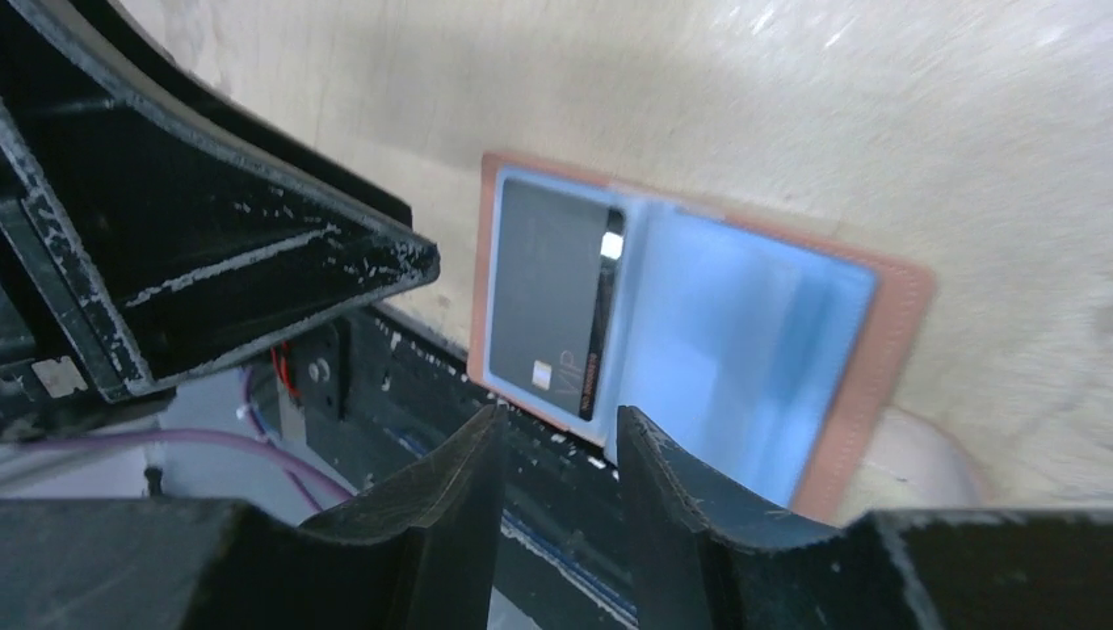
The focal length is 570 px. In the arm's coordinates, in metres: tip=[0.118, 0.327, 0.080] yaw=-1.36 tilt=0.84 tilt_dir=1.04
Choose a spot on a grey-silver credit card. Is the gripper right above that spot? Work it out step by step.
Grey-silver credit card: at (562, 230)
Spot straight below the gripper: (675, 361)
Offset right in the image ≈ -0.047 m
Offset up in the image ≈ 0.041 m
Image right, in the arm's axes = (cos(yaw), sin(yaw)) = (cos(-1.36), sin(-1.36)) = (0.209, -0.978)
Image up, in the arm's axes = (-sin(yaw), cos(yaw)) = (0.978, 0.209)
Move = offset right × image right + offset up × image up = -0.047 × (0.209, -0.978) + 0.041 × (0.978, 0.209) = (0.030, 0.055) m
Target = tip + move = (0.118, 0.327) + (0.030, 0.055) = (0.148, 0.382) m
Length of the move = √(0.030² + 0.055²) = 0.063 m
Lined up (within 0.02 m)? 0.063 ≥ 0.02, so no
